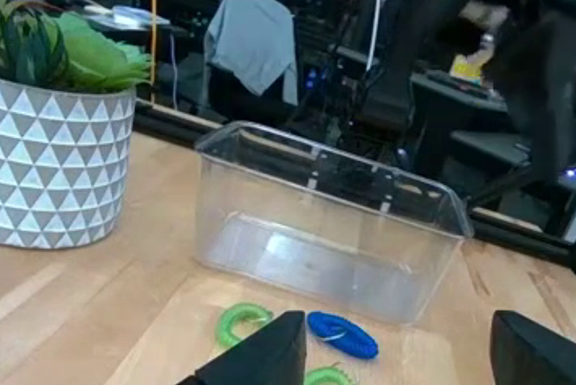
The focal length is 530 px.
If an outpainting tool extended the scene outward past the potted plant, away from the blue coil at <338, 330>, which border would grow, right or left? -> left
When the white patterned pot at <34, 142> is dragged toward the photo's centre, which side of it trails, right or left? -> left
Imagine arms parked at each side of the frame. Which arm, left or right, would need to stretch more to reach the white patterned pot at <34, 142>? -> right
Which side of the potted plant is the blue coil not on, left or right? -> left
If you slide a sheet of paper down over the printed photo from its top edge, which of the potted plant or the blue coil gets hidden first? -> the potted plant
